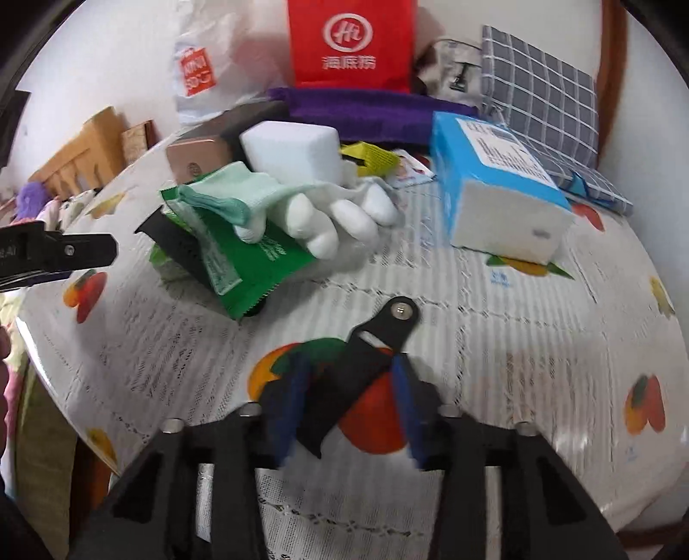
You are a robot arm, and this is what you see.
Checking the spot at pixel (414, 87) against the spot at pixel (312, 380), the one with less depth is the spot at pixel (312, 380).
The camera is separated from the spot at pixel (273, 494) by nine centimetres.
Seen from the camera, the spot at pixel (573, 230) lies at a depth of twenty centimetres.
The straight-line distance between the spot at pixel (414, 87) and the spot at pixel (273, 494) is fifty-nine centimetres.
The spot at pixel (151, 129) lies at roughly fifty-six centimetres from the camera.
